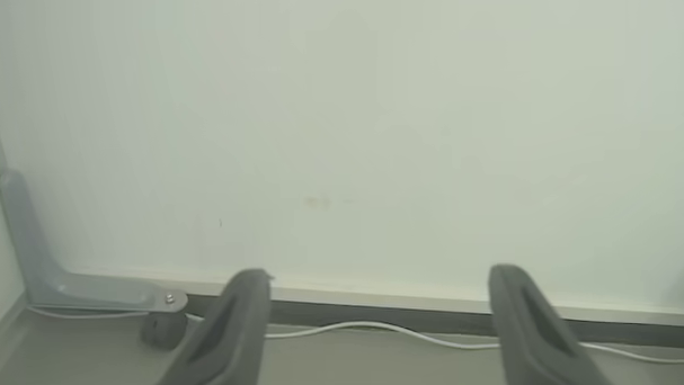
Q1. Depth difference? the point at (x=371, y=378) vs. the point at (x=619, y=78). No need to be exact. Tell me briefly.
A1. 108 mm.

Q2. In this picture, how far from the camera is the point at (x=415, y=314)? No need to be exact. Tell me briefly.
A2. Maybe 817 mm.

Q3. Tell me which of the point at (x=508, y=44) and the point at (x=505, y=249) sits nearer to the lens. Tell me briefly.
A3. The point at (x=508, y=44) is closer.

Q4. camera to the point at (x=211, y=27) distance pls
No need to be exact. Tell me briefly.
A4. About 640 mm from the camera.

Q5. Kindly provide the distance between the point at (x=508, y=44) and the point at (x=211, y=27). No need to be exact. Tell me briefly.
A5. Around 335 mm, point to point.

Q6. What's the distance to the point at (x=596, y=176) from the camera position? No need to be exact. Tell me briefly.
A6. 698 mm.

